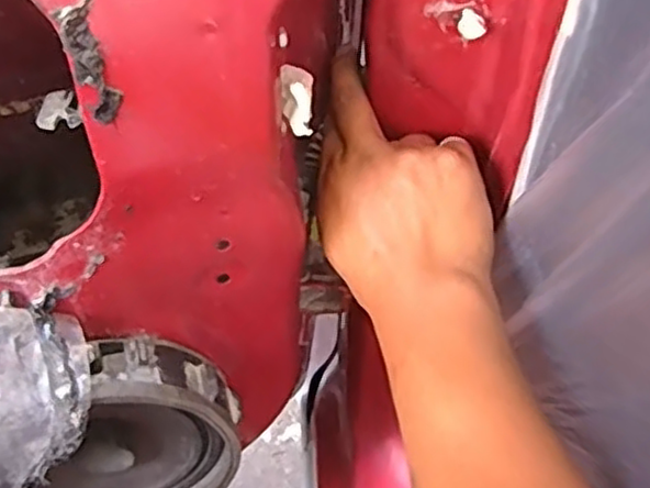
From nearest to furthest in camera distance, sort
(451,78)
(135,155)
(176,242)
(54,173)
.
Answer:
(135,155) → (176,242) → (451,78) → (54,173)

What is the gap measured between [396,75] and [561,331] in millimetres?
165

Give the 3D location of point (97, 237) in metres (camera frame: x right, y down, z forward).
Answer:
(-0.114, -0.003, 0.355)

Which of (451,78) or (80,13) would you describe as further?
(451,78)

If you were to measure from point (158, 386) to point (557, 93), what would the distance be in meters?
0.25

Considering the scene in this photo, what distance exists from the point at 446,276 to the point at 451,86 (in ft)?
0.39

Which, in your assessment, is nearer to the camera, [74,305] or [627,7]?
[627,7]

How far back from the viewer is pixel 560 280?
37.4 centimetres

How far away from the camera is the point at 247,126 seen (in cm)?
33.9

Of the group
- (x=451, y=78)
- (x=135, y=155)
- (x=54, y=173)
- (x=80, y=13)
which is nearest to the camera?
(x=80, y=13)

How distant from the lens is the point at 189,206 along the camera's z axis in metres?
0.36

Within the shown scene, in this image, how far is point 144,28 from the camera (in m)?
0.29

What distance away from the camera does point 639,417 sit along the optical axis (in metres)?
0.32

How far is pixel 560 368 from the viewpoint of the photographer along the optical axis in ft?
1.27

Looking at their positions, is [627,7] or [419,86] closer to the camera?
[627,7]

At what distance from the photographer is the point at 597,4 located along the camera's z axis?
0.32m

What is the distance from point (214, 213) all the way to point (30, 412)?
14.8 centimetres

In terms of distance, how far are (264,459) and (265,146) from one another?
673mm

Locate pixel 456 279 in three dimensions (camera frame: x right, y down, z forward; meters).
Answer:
(0.063, 0.017, 0.388)

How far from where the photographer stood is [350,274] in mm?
421

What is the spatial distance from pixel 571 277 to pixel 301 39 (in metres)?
0.21

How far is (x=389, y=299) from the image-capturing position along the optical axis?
401mm

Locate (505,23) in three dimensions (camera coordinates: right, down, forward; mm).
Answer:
(93, -118, 406)
